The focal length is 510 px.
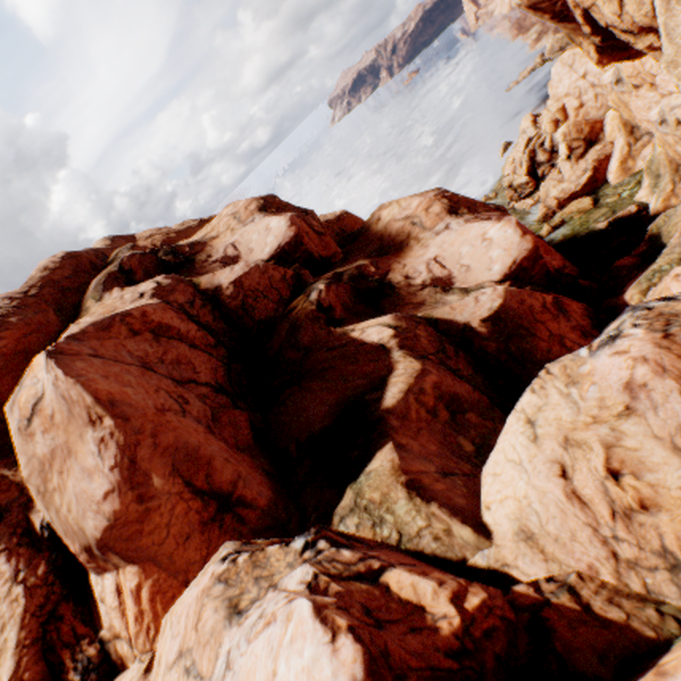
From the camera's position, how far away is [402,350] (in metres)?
25.7

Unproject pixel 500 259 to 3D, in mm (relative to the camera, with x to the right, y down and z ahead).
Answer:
(9328, -4907, 31707)

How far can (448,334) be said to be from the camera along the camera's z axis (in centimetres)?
2828

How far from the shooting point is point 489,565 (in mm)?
14529

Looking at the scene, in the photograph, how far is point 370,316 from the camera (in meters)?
31.5

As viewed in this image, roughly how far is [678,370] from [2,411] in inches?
1325

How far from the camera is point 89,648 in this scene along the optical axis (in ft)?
71.7

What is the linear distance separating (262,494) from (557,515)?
34.1ft

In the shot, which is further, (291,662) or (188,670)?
(188,670)

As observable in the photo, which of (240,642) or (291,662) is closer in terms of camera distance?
(291,662)

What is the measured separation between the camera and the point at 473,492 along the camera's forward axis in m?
17.2

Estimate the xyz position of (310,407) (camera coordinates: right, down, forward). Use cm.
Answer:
(-158, 314, 2434)

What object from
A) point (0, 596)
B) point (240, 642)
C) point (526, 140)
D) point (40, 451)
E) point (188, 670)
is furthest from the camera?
point (526, 140)

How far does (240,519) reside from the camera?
19.0m

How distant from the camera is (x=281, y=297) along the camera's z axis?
33.4 metres

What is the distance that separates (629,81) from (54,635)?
5153 centimetres

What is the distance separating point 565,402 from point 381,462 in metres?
6.15

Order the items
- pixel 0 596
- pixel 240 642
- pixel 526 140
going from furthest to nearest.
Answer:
1. pixel 526 140
2. pixel 0 596
3. pixel 240 642

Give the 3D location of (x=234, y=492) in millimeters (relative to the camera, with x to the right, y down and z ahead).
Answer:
(-4097, 5712, 19016)

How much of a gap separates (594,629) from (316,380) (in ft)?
54.0

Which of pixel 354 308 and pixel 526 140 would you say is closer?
pixel 354 308

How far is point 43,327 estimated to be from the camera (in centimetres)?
3350

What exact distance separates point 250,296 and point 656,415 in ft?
79.7
